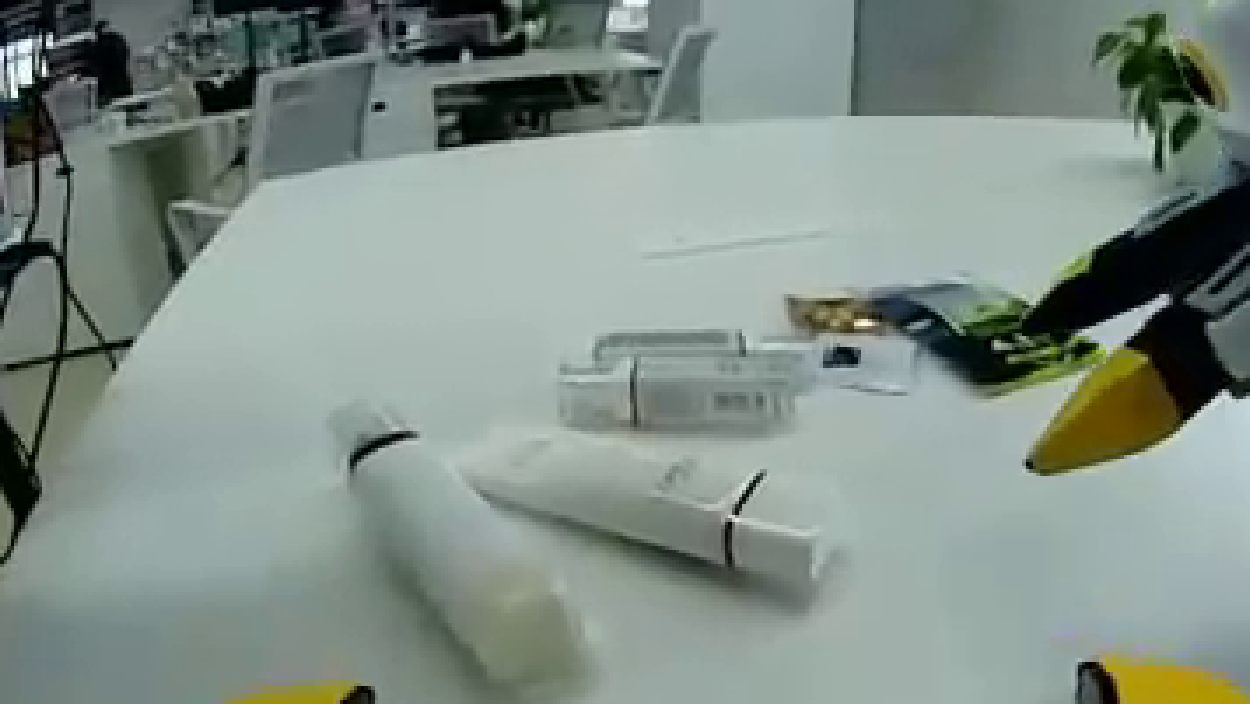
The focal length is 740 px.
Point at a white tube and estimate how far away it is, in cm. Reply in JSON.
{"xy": [740, 520], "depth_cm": 27.8}
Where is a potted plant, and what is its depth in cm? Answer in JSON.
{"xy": [1171, 89], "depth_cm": 91.7}
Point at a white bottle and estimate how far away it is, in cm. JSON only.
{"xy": [439, 530], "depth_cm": 25.3}
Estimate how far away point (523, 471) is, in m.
0.332
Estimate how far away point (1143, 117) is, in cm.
94.1
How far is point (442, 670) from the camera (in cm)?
23.6
